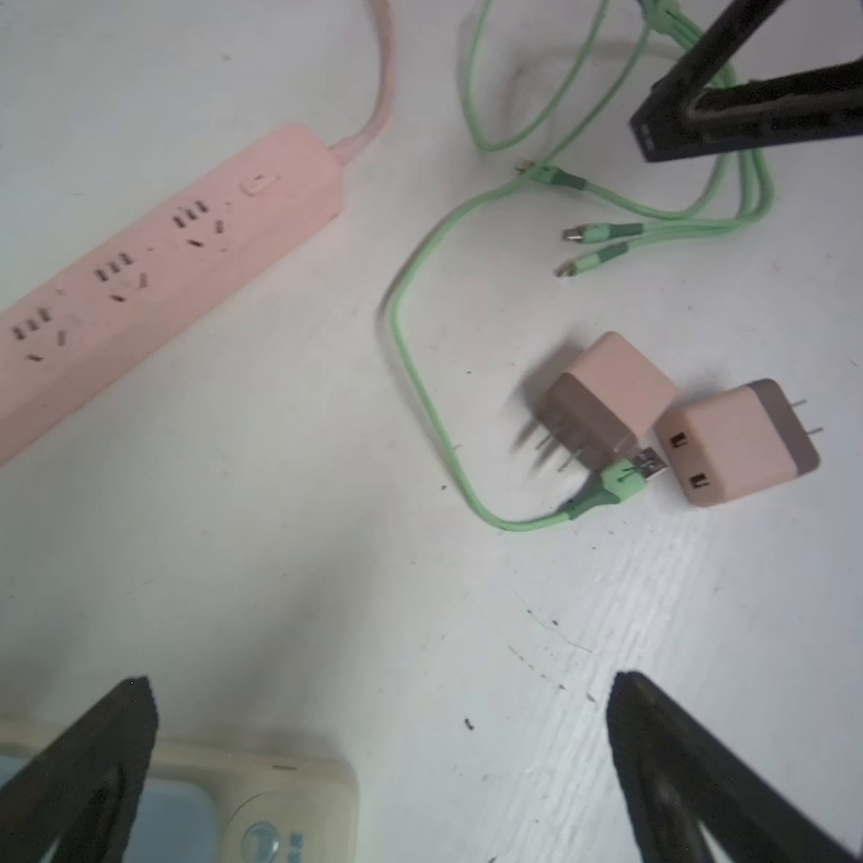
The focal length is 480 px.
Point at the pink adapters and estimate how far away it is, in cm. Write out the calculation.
Position in the image: (609, 397)
Endpoints: (565, 449), (647, 359)
Size in pixels = √((647 - 565)² + (449 - 359)²) = 122 px
Real size ≈ 5.2 cm
Depth = focal length · real size / size in pixels = 480 · 5.2 / 122 = 20.5 cm
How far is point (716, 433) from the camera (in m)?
0.20
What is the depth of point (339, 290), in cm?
25.1
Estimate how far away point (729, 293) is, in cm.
25.2
